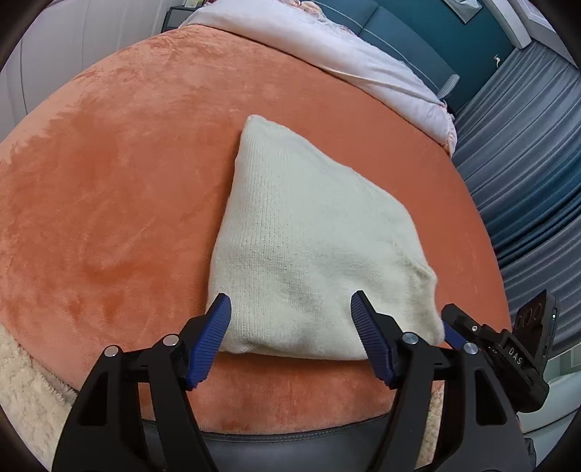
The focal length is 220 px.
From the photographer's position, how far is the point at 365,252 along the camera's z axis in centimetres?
20.4

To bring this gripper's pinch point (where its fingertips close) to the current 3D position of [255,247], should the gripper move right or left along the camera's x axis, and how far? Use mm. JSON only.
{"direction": "left", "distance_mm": 25}

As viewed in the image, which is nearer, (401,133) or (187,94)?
(187,94)

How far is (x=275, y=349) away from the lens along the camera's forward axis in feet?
0.48

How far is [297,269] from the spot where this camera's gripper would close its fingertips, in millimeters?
36

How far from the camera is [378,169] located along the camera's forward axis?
0.45 meters

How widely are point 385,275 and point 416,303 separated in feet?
0.18

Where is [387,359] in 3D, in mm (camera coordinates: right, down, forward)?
(37, 47, 71)

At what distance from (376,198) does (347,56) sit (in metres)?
0.84

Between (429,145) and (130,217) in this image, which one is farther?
(429,145)

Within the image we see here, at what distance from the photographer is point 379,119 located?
689mm

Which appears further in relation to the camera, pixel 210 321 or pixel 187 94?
pixel 187 94

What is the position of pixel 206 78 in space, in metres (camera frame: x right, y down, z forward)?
(-0.166, -0.312, 0.342)

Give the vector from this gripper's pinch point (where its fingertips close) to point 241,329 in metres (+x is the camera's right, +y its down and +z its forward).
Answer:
(-0.031, 0.025, 0.003)

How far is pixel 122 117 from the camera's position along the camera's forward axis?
212 millimetres

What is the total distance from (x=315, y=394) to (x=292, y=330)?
0.302 ft

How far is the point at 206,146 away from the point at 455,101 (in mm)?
2445

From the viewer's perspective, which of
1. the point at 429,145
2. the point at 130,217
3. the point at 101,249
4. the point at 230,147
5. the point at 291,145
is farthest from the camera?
the point at 429,145

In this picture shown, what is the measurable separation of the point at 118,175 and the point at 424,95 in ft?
4.93

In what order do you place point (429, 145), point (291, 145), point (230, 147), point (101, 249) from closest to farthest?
1. point (101, 249)
2. point (291, 145)
3. point (230, 147)
4. point (429, 145)

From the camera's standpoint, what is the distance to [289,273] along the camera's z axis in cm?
16.2

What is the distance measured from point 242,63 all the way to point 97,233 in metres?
0.55

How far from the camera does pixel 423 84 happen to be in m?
1.02

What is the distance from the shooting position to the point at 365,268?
0.20 meters

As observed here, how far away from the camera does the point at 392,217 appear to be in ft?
0.85

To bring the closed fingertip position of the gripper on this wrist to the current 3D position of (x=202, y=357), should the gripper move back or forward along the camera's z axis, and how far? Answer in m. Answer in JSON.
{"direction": "back", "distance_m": 0.054}

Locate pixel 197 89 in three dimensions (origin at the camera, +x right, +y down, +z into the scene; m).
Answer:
(-0.165, -0.262, 0.313)
